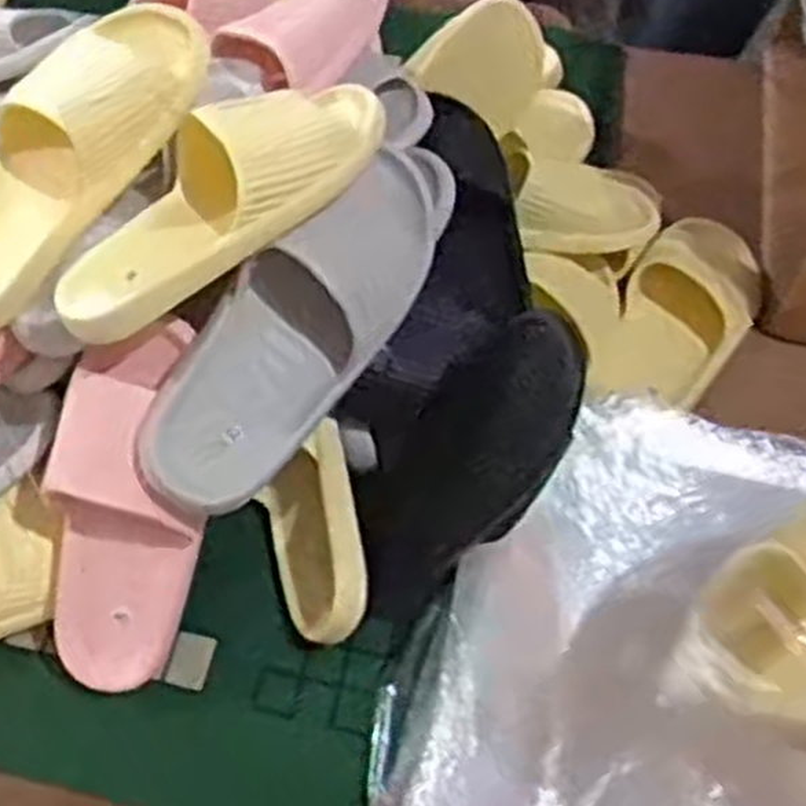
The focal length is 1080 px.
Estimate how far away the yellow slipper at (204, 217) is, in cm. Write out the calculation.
Edge pixels: (53, 306), (375, 94)
Real size parallel to the image plane: about 24.1 cm
Apparent size = sqrt((375 - 53)^2 + (306 - 94)^2) = 386 px
Distance from the camera = focal length * real size / apparent size = 1080 * 24.1 / 386 = 67.4 cm
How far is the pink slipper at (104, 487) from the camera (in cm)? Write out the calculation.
Edge pixels: (118, 343), (135, 690)
Real size parallel to the image plane: about 23.3 cm
Apparent size = sqrt((135 - 118)^2 + (690 - 343)^2) = 347 px
Distance from the camera = focal length * real size / apparent size = 1080 * 23.3 / 347 = 72.5 cm
